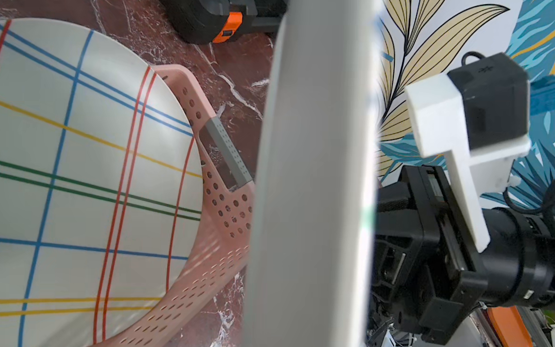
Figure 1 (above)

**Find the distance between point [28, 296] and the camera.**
Roughly 8.8 inches.

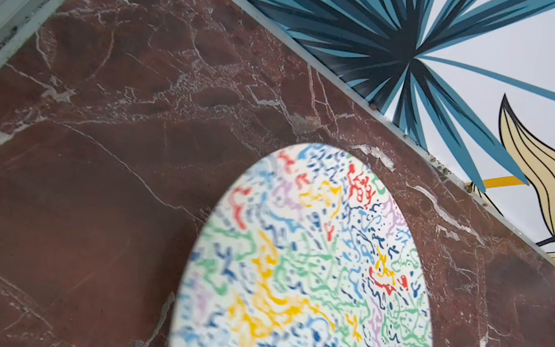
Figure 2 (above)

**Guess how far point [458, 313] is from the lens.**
Roughly 12.9 inches.

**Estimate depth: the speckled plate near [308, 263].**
Roughly 8.5 inches.

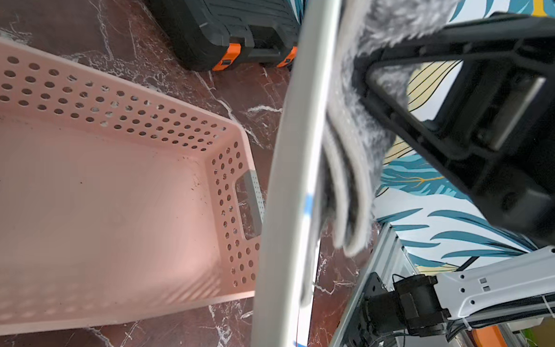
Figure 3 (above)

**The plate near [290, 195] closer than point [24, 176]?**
Yes.

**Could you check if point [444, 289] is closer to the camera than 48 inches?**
Yes.

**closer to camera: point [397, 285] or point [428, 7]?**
Point [428, 7].

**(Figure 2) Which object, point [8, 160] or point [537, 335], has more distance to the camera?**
Point [537, 335].

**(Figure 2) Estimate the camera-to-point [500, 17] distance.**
Roughly 11.3 inches.

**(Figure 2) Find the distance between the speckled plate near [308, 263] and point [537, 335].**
Roughly 14.0 inches.

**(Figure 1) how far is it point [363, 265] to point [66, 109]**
Roughly 11.2 inches.

